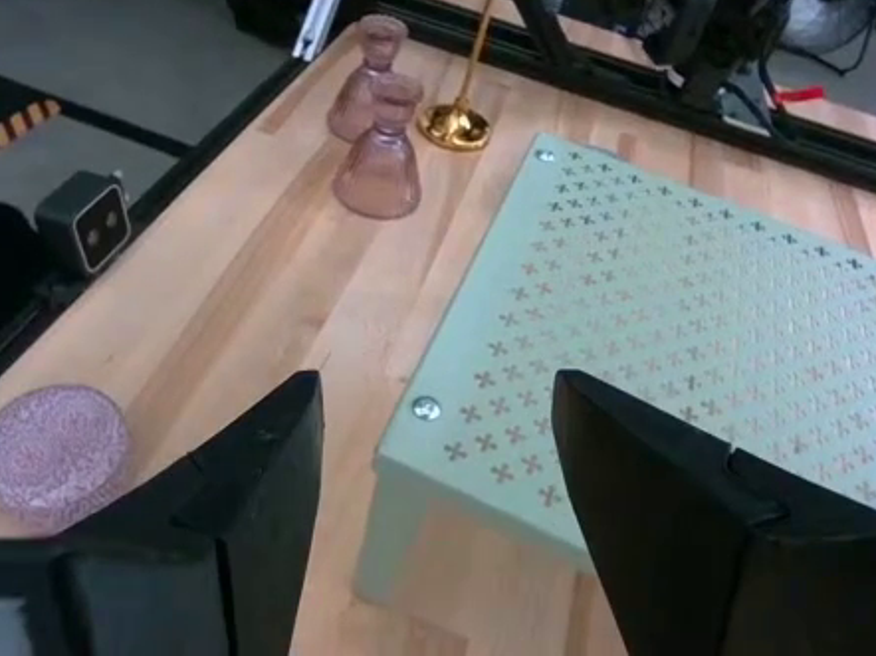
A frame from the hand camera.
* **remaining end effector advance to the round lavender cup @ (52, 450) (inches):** 5.7
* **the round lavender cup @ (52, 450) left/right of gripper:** left
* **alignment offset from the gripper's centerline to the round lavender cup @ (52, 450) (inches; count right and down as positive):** [-6.3, 4.2]
